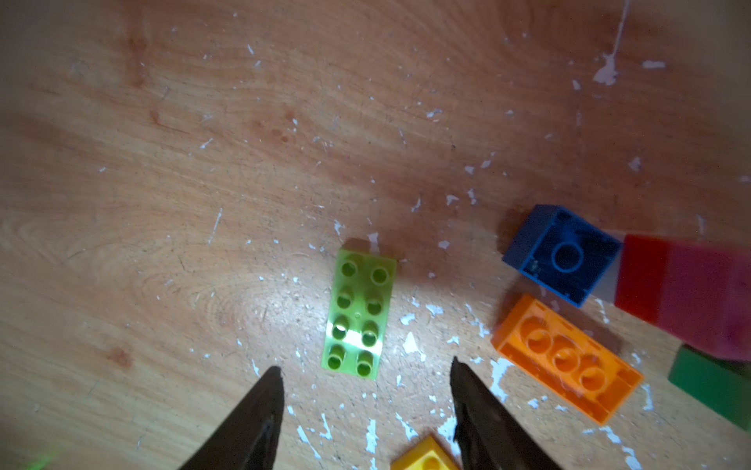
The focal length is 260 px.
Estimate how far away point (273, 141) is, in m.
0.146
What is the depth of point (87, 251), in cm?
16.2
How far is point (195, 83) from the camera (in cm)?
14.6
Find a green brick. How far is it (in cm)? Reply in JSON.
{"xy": [363, 275], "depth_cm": 13.8}
